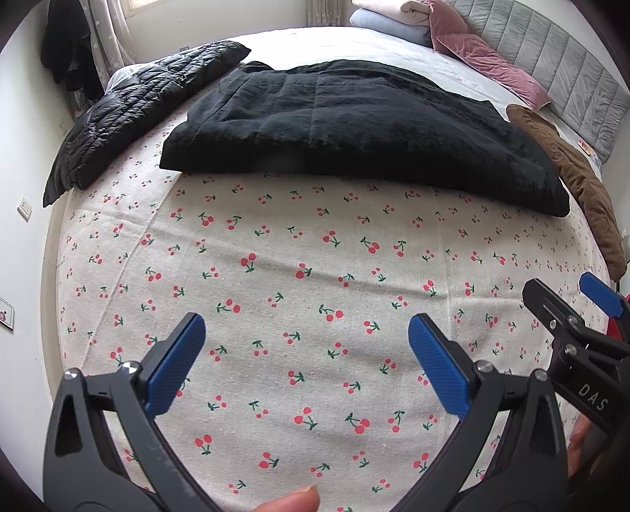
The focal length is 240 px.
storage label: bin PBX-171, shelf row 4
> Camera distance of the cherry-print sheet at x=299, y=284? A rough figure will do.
18 centimetres
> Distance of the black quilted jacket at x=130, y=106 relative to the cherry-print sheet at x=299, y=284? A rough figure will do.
39 centimetres
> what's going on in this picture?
a gripper with blue pads is held over a bed with a printed sheet, where some black padded items, pillows and folded bedding are lying.
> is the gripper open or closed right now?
it's open.
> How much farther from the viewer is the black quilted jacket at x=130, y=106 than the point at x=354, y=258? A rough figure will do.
7 centimetres
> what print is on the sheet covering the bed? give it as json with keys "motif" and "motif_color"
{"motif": "cherries", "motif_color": "red with green stems"}
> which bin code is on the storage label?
bin PBX-171
